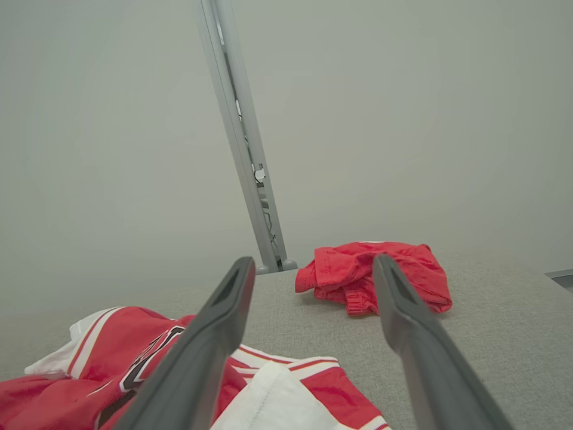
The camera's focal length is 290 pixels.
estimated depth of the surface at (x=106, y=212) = 753 millimetres
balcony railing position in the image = not visible
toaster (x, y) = can't see any toaster
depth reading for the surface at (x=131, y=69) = 666 millimetres
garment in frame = yes
